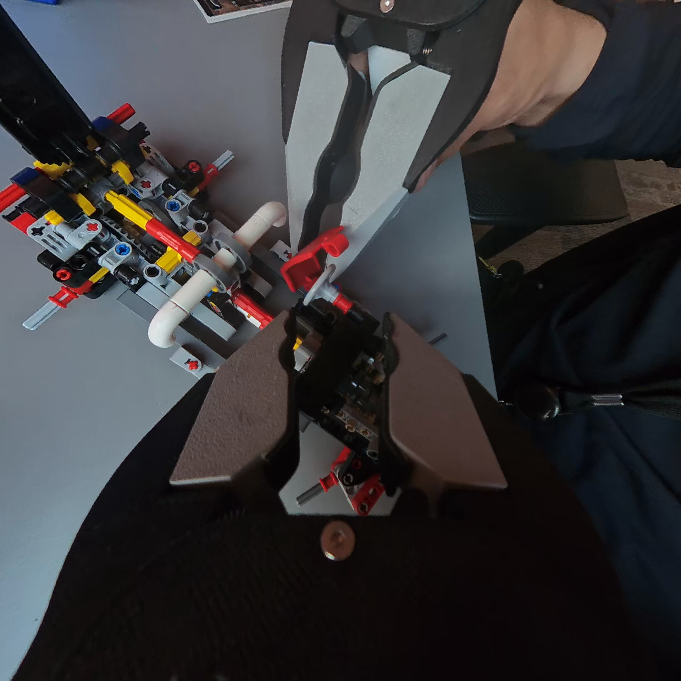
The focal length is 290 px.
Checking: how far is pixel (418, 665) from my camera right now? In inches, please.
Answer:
About 1.5 in from the camera.
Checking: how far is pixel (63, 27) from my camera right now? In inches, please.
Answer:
About 6.7 in from the camera.
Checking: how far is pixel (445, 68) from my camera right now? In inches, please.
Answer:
About 4.3 in from the camera.
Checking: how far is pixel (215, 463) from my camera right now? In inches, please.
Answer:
About 2.6 in from the camera.
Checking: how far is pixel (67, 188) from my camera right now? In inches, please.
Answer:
About 4.4 in from the camera.
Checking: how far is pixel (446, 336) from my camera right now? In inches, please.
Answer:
About 8.1 in from the camera.
